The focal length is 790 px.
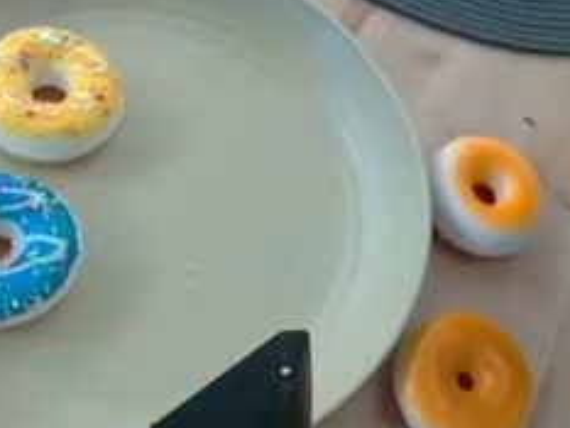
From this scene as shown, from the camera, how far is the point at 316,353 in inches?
10.37

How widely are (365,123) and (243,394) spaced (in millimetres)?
228

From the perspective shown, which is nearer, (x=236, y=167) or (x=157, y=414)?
(x=157, y=414)

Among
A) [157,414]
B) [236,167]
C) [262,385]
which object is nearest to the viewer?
[262,385]

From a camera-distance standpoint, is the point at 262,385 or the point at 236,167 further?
the point at 236,167

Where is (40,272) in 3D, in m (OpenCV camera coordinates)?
(-0.071, 0.017, 0.243)

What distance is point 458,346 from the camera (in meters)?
0.27

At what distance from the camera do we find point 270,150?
0.30 meters

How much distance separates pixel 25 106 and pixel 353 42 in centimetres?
12.0

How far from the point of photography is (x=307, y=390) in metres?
0.10

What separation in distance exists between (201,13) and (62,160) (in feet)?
0.27

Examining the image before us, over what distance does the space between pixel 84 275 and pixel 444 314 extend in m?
0.12

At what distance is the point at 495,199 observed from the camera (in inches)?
12.16

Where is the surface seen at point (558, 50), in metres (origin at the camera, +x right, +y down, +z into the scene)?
(0.131, -0.078, 0.366)

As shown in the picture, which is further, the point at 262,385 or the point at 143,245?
the point at 143,245

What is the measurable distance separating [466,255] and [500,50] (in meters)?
0.11

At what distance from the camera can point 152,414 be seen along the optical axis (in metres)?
0.25

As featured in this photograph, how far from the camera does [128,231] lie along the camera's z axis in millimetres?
276

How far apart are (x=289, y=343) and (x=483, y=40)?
0.29 meters

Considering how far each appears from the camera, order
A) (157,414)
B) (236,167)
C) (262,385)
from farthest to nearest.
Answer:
(236,167) → (157,414) → (262,385)

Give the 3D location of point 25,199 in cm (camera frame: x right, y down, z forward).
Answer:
(-7.7, -0.4, 25.2)

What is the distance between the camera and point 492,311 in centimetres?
29.7

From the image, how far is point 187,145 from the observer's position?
29.5cm
